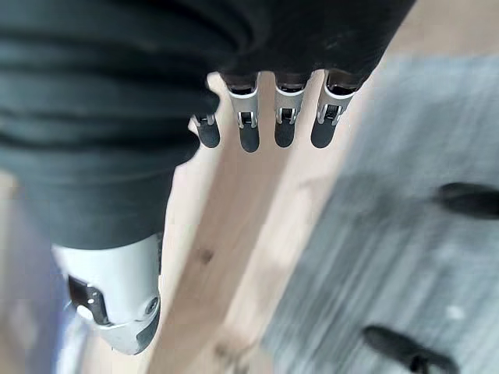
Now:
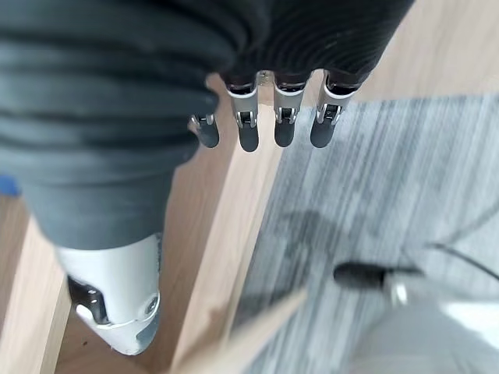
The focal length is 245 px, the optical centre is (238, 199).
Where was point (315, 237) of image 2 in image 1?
[390, 216]
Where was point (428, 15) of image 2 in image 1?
out of view
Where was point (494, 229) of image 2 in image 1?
out of view
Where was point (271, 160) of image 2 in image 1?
[356, 124]
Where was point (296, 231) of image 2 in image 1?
[369, 207]
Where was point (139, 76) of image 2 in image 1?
on the gripper
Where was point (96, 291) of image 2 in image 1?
on the gripper
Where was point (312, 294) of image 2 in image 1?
[374, 272]
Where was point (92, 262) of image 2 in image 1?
on the gripper
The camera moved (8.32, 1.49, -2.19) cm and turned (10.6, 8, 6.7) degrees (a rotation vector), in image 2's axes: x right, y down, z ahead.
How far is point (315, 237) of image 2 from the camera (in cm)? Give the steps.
Match in image 1: (390, 216)
Lens distortion: small
With the camera's turn undone = (390, 216) rotated by (-10.6, -8, -6.7) degrees = (352, 244)
Disparity in x = 352 - 315 = 37 px
Pixels from centre = 352 - 238 = 114 px
Depth = (focal length · move right - pixels from centre · move ahead) / disparity = (245 · 8.32 - 114 · (-2.19)) / 37 = (2038.4 - (-249.66)) / 37 = 2288.06 / 37 = 61.8 cm
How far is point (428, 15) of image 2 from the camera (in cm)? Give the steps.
Match in image 1: out of view, so can't triangulate
Estimated depth ≈ 35.4 cm
